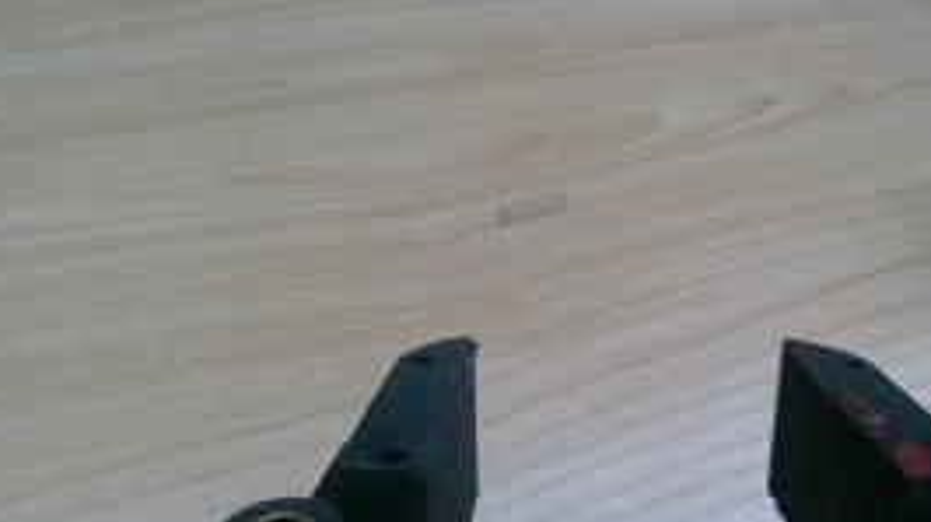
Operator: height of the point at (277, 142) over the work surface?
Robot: The point at (277, 142) is 0.0 inches above the work surface.
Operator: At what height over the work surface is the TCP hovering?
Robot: The tool tip's height over the work surface is 1.8 inches.
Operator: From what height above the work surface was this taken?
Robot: The camera is 5.2 inches above the work surface.
